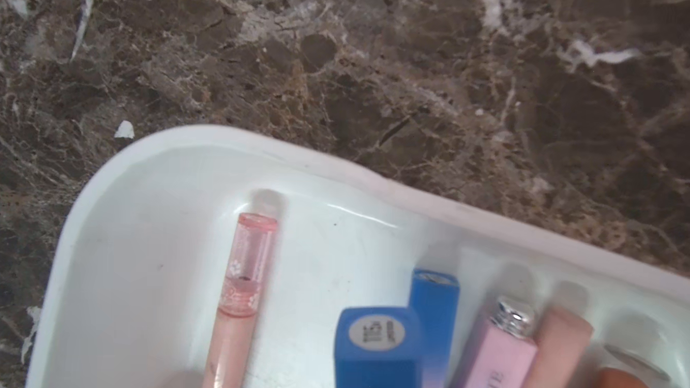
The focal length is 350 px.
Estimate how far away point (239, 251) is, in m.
0.151
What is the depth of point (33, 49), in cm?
17.6
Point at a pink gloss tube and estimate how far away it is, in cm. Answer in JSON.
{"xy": [256, 226], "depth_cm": 15.1}
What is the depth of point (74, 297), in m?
0.109
